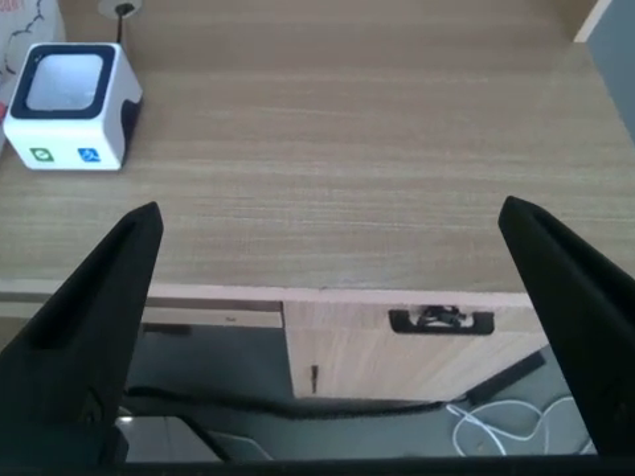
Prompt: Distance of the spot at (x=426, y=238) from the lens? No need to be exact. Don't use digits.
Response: Sixteen inches

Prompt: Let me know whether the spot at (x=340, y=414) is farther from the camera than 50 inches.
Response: No

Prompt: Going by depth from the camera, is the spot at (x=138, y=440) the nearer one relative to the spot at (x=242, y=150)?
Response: No

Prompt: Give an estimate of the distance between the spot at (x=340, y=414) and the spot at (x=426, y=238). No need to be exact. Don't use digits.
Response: Twenty-nine inches

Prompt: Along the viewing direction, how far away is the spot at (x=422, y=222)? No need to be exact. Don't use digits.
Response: Sixteen inches

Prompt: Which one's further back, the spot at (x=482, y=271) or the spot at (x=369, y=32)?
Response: The spot at (x=369, y=32)

